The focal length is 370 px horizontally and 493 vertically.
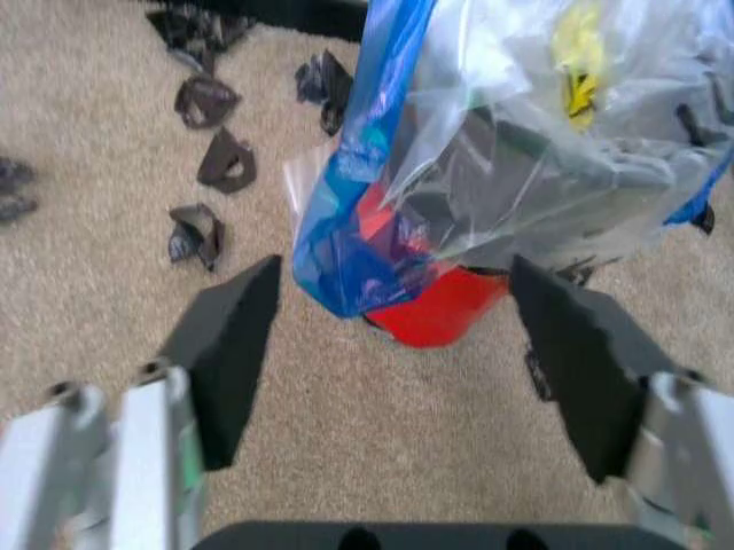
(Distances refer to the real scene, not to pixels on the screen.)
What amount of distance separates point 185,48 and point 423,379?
1.399ft

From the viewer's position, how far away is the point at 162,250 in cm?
38.6

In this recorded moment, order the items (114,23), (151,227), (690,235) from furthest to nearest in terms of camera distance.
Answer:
(690,235), (114,23), (151,227)

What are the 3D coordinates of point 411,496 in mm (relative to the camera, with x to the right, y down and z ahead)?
(44, 159, 358)

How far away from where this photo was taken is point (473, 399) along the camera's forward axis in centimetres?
40.6

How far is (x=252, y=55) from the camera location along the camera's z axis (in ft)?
1.657

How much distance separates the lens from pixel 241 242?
0.412 meters

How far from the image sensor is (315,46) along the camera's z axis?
0.539 meters

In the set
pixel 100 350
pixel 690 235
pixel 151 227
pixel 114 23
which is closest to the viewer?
pixel 100 350

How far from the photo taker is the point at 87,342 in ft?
1.112

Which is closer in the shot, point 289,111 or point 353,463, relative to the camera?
point 353,463

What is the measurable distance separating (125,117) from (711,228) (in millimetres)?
864

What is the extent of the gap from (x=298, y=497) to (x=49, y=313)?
10.26 inches

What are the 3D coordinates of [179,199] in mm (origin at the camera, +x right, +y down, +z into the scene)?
(-204, -62, 409)

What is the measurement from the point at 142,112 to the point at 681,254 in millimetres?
769

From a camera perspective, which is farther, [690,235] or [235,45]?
[690,235]

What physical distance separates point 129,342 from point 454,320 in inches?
12.03

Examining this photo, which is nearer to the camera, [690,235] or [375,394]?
[375,394]

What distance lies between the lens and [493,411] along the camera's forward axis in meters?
0.406

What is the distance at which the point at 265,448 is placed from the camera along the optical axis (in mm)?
346

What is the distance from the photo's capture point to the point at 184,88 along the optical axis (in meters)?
0.459

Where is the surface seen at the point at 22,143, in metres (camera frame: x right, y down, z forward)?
(-0.360, -0.104, 0.390)

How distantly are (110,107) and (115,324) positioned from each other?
206 millimetres
